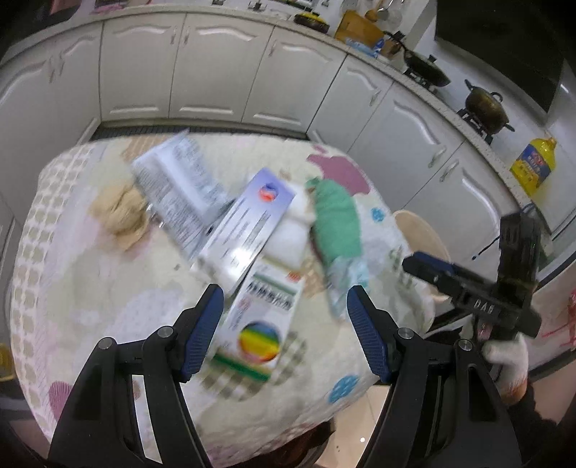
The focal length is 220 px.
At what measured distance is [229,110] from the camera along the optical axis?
1158mm

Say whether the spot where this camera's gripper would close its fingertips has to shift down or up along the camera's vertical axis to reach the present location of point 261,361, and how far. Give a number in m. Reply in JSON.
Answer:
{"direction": "down", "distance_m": 0.062}

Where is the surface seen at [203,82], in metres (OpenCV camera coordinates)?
(-0.447, -0.838, 0.945)

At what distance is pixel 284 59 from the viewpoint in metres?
0.941

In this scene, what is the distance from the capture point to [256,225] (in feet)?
0.690

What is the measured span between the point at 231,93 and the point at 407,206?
3.597ft

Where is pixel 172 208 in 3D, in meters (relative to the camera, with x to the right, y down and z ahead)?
(-0.110, -0.027, 0.197)

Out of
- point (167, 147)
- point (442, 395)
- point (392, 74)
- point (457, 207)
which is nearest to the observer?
point (442, 395)

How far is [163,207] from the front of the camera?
197 millimetres

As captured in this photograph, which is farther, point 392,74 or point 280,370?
point 392,74

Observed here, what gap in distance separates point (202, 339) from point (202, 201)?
0.145 metres

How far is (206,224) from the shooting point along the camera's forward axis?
0.651ft

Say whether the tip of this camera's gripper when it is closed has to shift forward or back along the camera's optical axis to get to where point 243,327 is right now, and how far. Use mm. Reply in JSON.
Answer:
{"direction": "forward", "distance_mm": 31}

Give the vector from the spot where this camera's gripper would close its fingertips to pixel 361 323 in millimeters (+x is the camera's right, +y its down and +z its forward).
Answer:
(36, 6, -37)

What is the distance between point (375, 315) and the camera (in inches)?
3.41

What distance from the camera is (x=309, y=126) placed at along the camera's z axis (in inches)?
55.28

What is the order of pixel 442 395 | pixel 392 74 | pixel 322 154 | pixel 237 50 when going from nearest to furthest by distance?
pixel 442 395 < pixel 322 154 < pixel 392 74 < pixel 237 50

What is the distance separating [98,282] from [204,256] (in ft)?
0.384

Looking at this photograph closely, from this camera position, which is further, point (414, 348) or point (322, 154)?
point (322, 154)

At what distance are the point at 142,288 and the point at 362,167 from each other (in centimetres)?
104.3

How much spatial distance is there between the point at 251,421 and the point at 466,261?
2.495 feet

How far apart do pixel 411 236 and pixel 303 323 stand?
0.543 m

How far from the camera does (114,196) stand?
0.161 m

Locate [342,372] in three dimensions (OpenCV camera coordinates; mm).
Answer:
(59, 140, 191)

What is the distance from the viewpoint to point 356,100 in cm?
97.0

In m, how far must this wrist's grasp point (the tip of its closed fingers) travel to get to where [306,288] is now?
0.110

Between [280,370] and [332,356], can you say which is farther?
[332,356]
